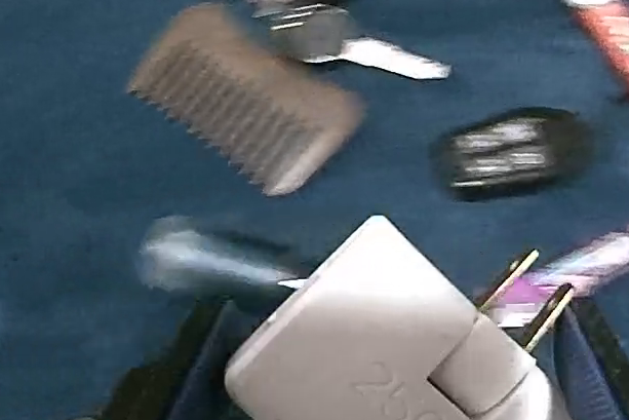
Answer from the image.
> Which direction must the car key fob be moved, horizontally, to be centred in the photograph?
left
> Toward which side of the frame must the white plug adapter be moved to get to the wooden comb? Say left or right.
left
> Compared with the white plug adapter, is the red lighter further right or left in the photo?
right
